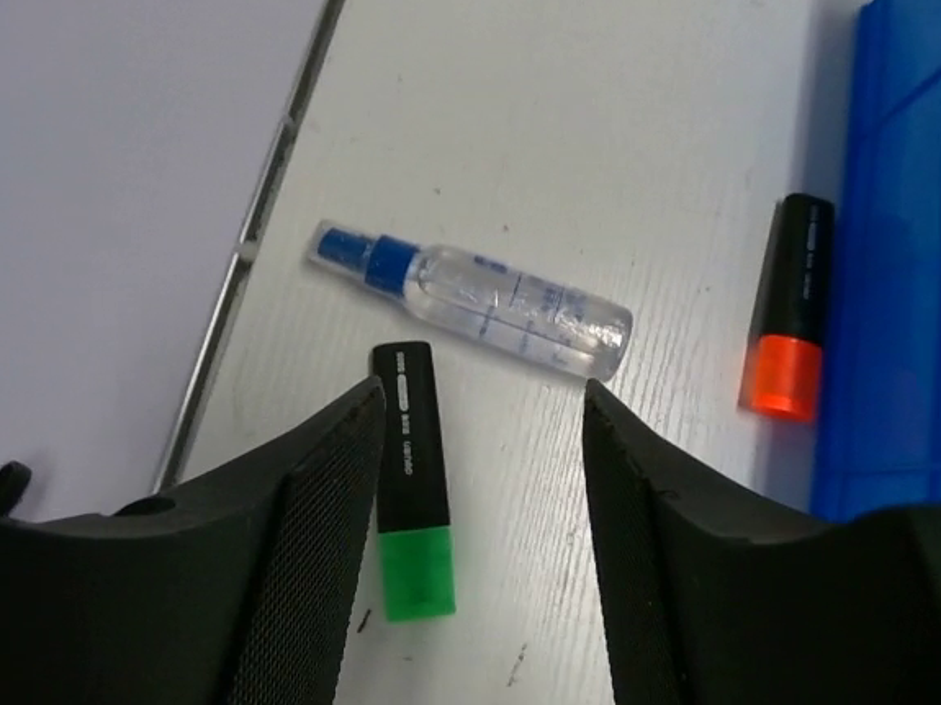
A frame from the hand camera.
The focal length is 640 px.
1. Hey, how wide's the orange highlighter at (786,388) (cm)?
2.6 cm
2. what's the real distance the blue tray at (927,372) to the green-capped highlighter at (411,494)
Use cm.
Close to 18.6 cm.
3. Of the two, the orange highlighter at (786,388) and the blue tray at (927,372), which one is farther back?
The orange highlighter, it's more distant.
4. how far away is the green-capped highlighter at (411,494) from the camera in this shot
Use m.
0.241 m.
